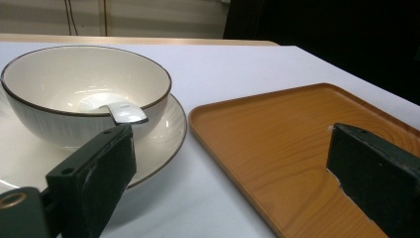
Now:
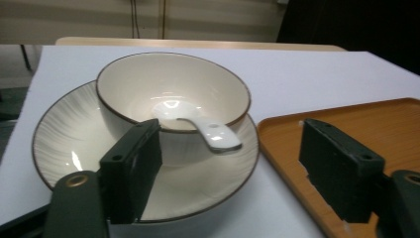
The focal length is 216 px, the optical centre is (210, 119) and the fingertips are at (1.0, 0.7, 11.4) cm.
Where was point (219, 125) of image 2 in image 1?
[131, 105]
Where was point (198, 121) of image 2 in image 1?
[113, 104]
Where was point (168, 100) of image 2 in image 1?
[96, 93]
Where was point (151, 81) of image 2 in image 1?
[74, 75]
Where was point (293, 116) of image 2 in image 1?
[225, 102]
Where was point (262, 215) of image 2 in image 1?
[191, 190]
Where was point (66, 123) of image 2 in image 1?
out of view
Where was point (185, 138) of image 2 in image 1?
[101, 122]
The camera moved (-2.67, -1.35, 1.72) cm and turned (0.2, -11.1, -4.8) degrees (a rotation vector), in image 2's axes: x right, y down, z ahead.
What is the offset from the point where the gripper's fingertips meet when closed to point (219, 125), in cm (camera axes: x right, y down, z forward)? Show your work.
In image 1: (131, 105)
Lens distortion: small
Corrected for the turn = (131, 105) rotated by (-0.2, 11.1, 4.8) degrees = (177, 102)
Parallax in x = 177 − 219 = -42 px
Pixels from centre = 177 − 210 = -33 px
Depth = (focal length × move right − pixels from centre × move ahead) / parallax = (216 × (-2.67) − (-33) × 1.72) / (-42) = (-576.72 − (-56.76)) / (-42) = -519.96 / (-42) = 12.4 cm
Right of the camera = (x − centre x) × depth / focal length = (219 − 210) × 12.4 / 216 = 0.5 cm
Down from the camera = (y − centre y) × depth / focal length = (125 − 119) × 12.4 / 216 = 0.3 cm
Offset = (right, down, depth) − fingertips = (0.5, 0.3, 12.4) − (1.0, 0.7, 11.4) = (-0.5, -0.4, 1.0) cm
If I closed now, would that point be between the fingertips? maybe
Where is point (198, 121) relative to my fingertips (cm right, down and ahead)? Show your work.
In image 1: (113, 104)
Lens distortion: small
Corrected for the turn = (113, 104) rotated by (-0.2, 11.1, 4.8) degrees = (161, 100)
Parallax in x = 161 − 198 = -37 px
Pixels from centre = 161 − 210 = -49 px
Depth = (focal length × move right − pixels from centre × move ahead) / parallax = (216 × (-2.67) − (-49) × 1.72) / (-37) = (-576.72 − (-84.28)) / (-37) = -492.44 / (-37) = 13.3 cm
Right of the camera = (x − centre x) × depth / focal length = (198 − 210) × 13.3 / 216 = -0.7 cm
Down from the camera = (y − centre y) × depth / focal length = (121 − 119) × 13.3 / 216 = 0.1 cm
Offset = (right, down, depth) − fingertips = (-0.7, 0.1, 13.3) − (1.0, 0.7, 11.4) = (-1.7, -0.6, 1.9) cm
If I closed now, would that point be between the fingertips? no
